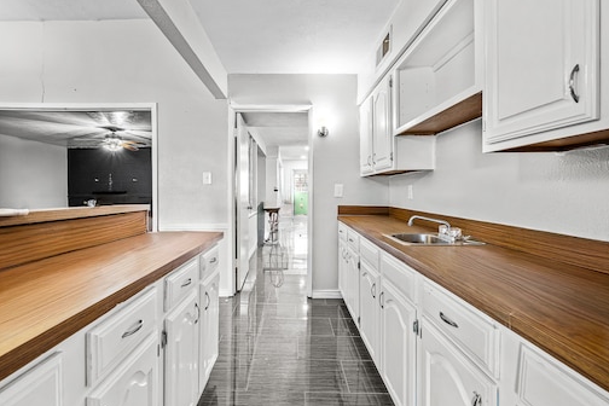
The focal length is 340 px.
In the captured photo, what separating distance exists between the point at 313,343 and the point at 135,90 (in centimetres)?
294

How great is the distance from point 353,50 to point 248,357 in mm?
2733

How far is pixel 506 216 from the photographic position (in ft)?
5.56

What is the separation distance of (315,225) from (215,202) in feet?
3.61

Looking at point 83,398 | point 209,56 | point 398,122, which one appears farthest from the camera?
point 209,56

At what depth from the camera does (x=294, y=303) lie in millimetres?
3489

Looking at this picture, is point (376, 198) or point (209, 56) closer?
point (209, 56)

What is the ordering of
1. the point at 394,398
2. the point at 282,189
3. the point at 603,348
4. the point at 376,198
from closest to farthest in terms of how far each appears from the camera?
the point at 603,348, the point at 394,398, the point at 376,198, the point at 282,189

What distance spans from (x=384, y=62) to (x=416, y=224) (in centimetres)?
129

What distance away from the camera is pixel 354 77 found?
3726 mm

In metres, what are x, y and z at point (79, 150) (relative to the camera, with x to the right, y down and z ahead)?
(-5.19, -1.21, 7.62)

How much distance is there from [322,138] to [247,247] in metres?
1.86

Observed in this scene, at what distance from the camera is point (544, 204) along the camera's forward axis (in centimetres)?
144

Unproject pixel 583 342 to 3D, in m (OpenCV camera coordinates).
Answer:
(0.49, 0.24, 0.62)

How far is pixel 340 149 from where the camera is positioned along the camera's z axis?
12.2 feet

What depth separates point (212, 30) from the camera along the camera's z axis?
2774 mm

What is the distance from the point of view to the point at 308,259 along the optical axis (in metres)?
3.72

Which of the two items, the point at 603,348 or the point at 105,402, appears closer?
the point at 603,348

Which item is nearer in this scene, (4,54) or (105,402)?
(105,402)

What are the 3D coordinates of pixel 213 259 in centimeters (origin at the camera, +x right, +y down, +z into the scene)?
(-55, 34, 201)

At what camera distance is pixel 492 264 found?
129 cm

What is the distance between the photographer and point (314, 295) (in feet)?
12.1

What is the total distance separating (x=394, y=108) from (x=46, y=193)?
790 centimetres
